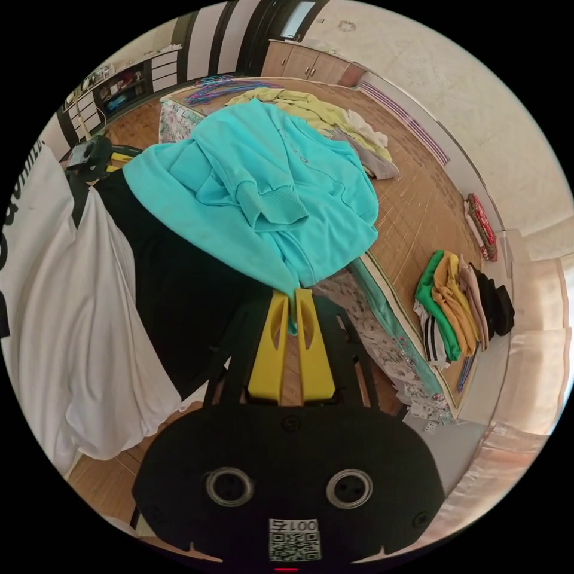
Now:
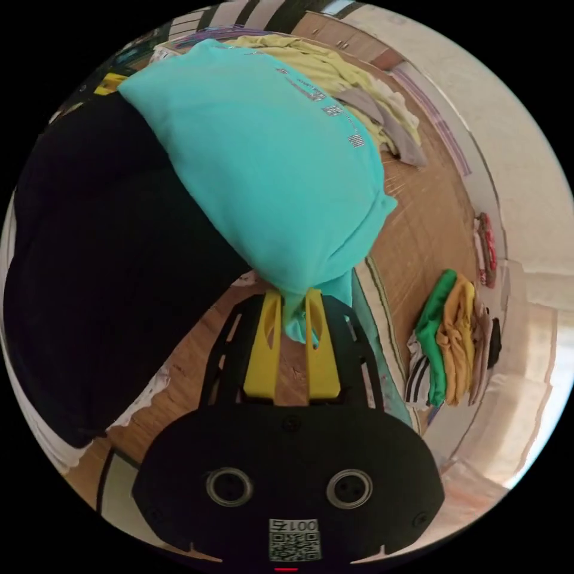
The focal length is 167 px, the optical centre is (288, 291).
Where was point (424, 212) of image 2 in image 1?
[405, 211]
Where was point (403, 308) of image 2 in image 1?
[401, 280]
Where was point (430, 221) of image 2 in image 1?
[411, 216]
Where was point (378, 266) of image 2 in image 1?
[373, 254]
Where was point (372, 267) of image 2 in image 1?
[370, 254]
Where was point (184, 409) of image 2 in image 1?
hidden
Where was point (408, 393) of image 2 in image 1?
[427, 352]
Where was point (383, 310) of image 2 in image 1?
[385, 281]
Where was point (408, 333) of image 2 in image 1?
[411, 300]
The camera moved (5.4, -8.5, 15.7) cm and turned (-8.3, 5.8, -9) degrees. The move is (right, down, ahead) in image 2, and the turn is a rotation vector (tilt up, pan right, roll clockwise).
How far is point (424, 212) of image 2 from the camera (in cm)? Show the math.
In image 1: (405, 211)
Lens distortion: too large to triangulate
Estimated depth ≈ 36.4 cm
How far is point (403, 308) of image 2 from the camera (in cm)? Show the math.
In image 1: (401, 280)
Lens distortion: too large to triangulate
Estimated depth ≈ 31.2 cm
